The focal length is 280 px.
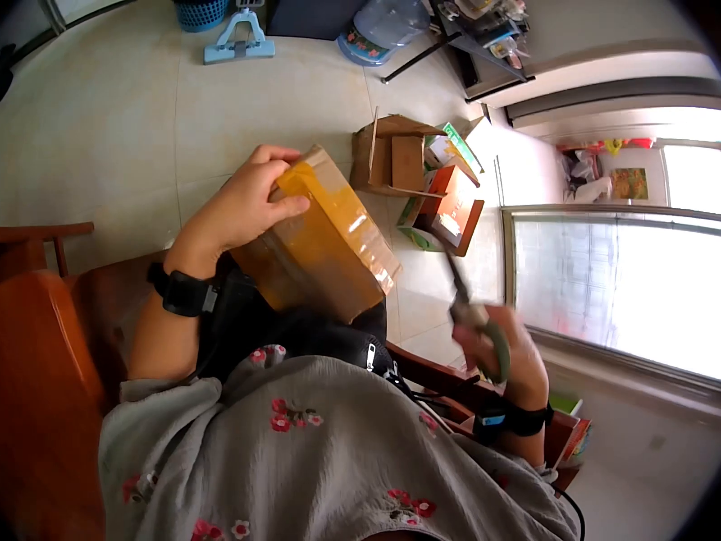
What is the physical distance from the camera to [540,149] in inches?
69.56

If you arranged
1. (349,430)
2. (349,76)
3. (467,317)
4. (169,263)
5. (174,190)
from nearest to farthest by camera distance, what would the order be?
(169,263) < (349,430) < (467,317) < (174,190) < (349,76)

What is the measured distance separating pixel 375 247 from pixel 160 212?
74.1cm

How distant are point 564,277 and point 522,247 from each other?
1.065 feet

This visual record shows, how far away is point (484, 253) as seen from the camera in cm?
157.4

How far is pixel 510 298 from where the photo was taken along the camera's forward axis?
1582mm

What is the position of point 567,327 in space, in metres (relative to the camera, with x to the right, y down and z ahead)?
(1.191, 0.319, 1.233)

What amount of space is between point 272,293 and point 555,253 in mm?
1500

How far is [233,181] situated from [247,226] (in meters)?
0.05

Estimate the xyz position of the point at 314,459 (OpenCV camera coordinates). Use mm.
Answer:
(-33, 143, 171)

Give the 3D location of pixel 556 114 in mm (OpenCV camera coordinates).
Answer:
(1463, -1140, 1413)

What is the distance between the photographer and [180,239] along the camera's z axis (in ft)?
0.64

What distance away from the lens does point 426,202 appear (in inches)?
40.57

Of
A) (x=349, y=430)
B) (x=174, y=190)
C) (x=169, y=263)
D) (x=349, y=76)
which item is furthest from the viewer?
(x=349, y=76)

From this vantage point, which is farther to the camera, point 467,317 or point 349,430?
point 467,317

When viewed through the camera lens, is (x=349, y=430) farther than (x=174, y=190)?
No

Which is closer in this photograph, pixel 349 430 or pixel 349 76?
pixel 349 430

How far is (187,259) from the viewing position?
19.5cm

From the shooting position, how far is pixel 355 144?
3.316 feet

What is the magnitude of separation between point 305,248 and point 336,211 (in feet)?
0.17

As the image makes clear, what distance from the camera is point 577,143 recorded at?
1.75m

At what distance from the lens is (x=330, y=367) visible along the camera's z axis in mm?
300

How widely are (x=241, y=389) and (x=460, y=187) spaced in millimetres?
1030
